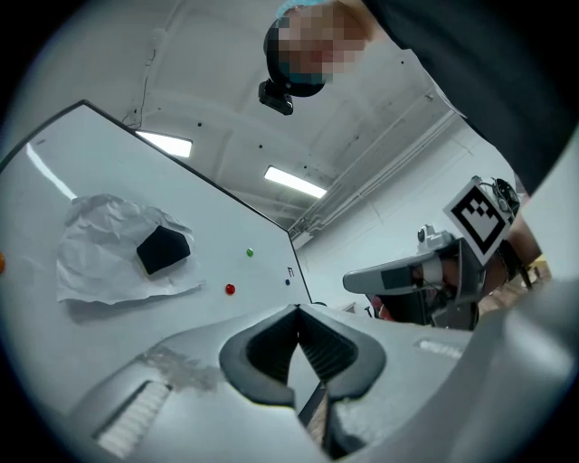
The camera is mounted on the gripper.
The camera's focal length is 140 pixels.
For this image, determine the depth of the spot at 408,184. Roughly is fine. 91in
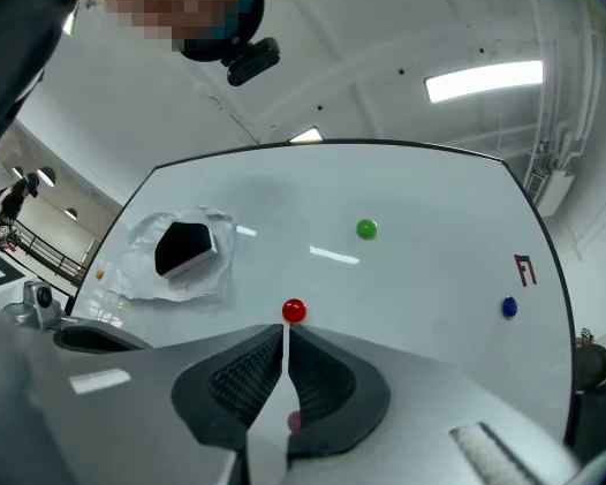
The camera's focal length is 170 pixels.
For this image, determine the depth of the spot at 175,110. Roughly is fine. 56in
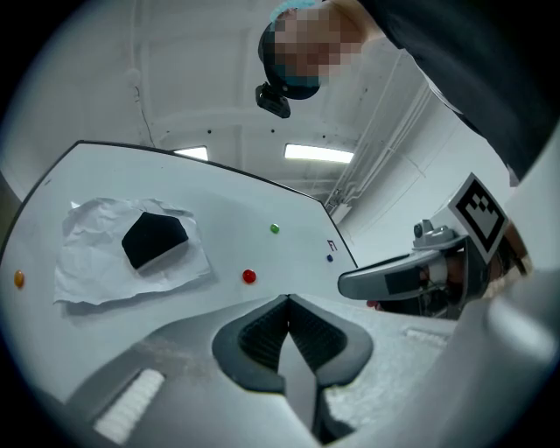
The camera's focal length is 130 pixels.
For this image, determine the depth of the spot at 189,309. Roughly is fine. 7in
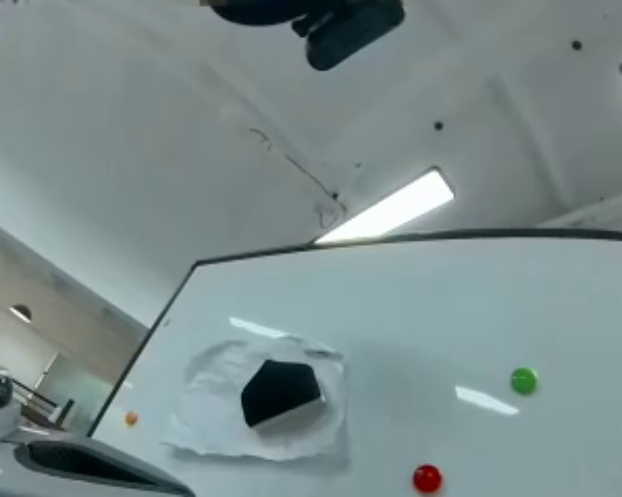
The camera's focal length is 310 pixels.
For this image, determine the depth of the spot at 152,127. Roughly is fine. 92in
